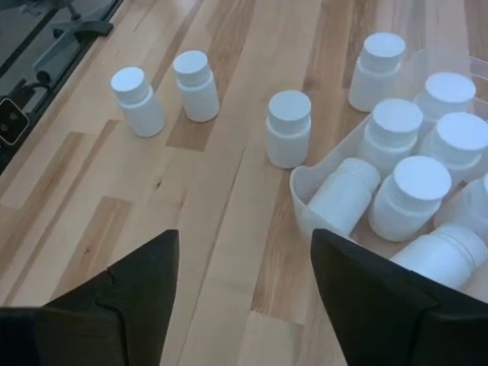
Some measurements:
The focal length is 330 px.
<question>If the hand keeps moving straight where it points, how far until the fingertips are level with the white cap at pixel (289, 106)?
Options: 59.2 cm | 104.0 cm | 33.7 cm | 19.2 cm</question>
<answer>19.2 cm</answer>
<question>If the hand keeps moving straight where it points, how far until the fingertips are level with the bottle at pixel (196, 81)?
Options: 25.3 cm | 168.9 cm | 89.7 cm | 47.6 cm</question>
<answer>25.3 cm</answer>
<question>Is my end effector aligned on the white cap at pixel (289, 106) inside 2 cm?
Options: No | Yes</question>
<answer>No</answer>
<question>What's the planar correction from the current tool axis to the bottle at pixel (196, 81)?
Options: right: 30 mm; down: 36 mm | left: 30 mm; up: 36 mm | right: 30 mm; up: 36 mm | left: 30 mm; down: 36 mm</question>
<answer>left: 30 mm; up: 36 mm</answer>
